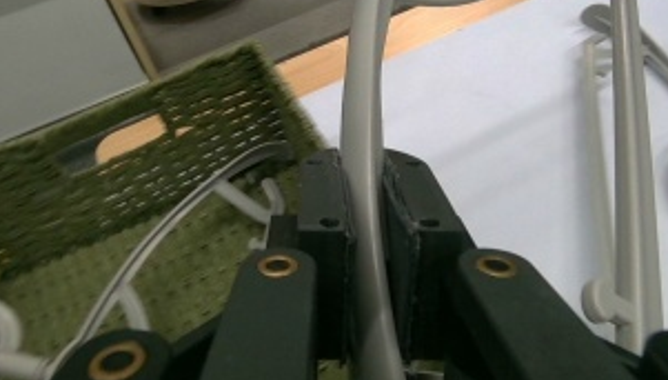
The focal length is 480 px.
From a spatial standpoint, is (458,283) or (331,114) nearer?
(458,283)

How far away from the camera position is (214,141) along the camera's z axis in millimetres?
376

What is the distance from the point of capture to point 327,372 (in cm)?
29.6

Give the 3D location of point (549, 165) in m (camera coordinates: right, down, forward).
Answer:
(0.167, -0.019, 0.383)

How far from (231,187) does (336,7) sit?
1.523 m

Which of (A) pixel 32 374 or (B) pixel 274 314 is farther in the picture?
(A) pixel 32 374

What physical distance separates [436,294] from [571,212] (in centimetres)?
31.2

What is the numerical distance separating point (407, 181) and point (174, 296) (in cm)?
28.8

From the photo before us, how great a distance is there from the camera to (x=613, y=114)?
40.7 cm

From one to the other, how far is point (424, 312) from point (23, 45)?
146.1 cm

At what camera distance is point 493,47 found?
483 millimetres

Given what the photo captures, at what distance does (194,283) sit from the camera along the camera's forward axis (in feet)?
1.139

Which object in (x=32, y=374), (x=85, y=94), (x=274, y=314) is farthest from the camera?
(x=85, y=94)

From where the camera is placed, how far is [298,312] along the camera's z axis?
64 millimetres

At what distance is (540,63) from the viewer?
460mm

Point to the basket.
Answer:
[61,196]

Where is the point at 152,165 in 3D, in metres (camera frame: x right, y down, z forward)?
(-0.141, -0.019, 0.365)

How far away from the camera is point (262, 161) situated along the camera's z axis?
0.410 meters
